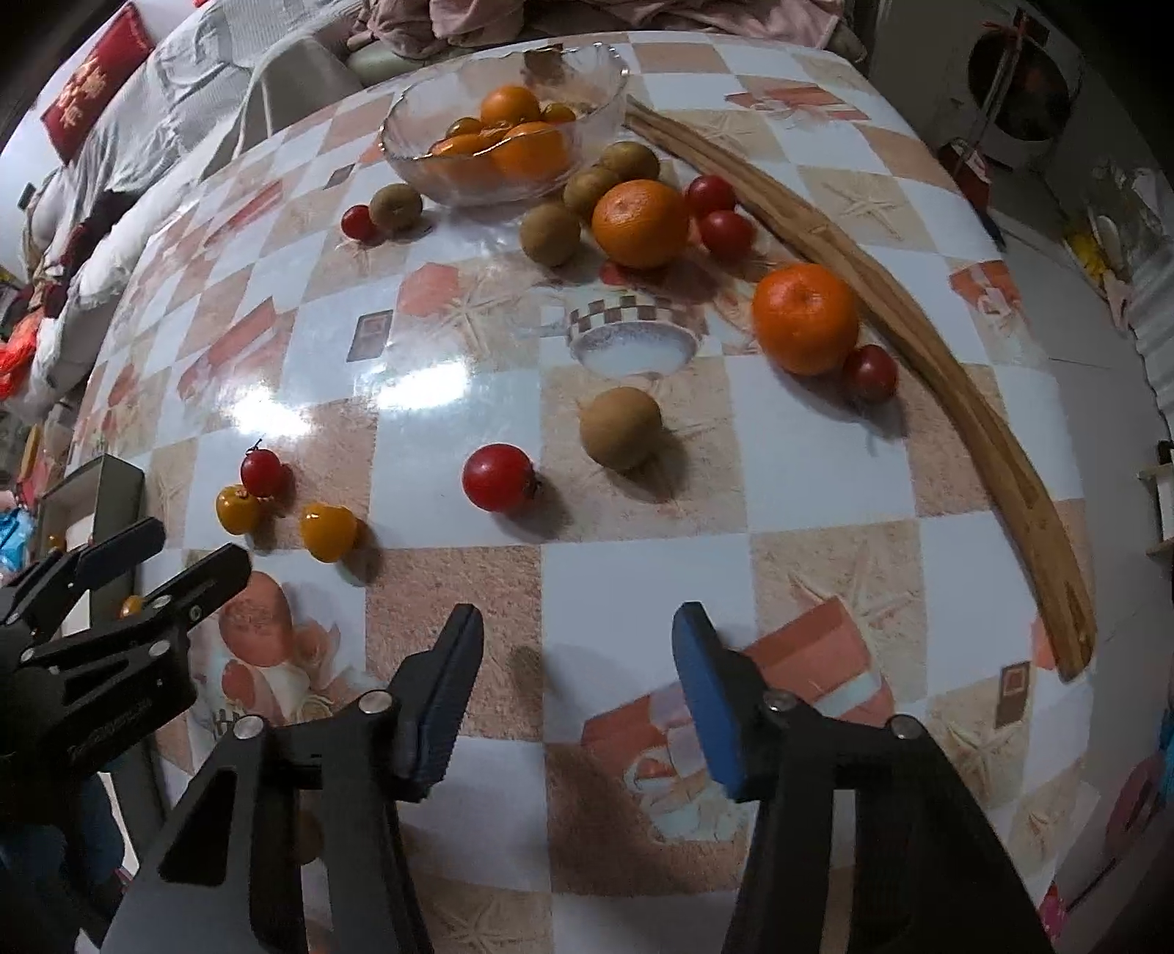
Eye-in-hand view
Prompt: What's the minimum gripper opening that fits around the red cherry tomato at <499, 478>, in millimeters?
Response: approx. 22 mm

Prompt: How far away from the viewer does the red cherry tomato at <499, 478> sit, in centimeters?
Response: approx. 13.1 cm

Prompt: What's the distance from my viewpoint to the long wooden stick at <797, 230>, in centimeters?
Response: approx. 14.5 cm

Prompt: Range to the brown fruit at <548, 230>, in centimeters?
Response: approx. 15.1 cm

